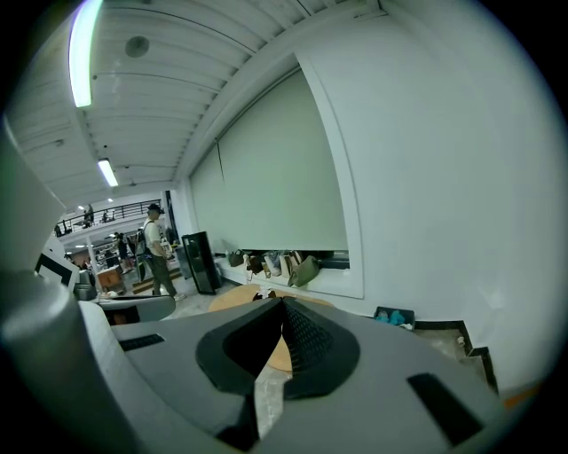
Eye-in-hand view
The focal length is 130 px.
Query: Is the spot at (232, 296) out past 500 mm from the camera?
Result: Yes.
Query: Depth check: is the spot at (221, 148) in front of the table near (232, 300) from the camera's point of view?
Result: No.
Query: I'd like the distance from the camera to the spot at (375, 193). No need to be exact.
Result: 731 mm.
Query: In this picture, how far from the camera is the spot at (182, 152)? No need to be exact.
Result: 2381 mm.
